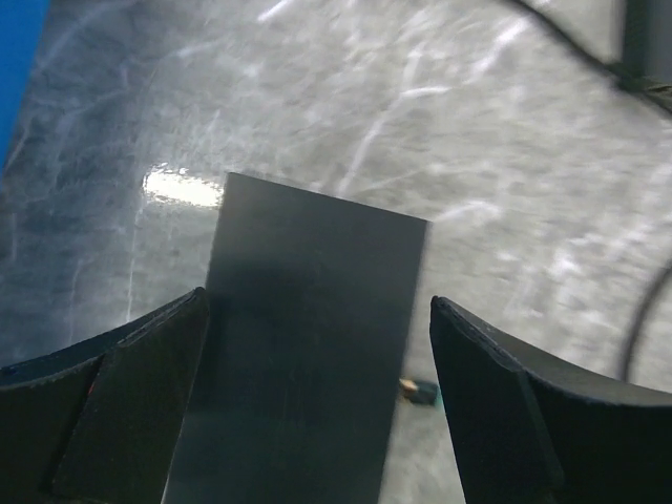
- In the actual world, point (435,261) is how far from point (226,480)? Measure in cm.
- about 15.0 cm
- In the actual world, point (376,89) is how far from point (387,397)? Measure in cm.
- about 15.9 cm
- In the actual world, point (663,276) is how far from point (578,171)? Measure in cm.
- about 10.4 cm
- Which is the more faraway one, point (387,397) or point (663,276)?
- point (663,276)
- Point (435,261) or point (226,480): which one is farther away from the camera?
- point (435,261)
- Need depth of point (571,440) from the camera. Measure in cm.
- about 6.1 cm
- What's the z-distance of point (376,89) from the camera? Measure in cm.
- about 22.1 cm
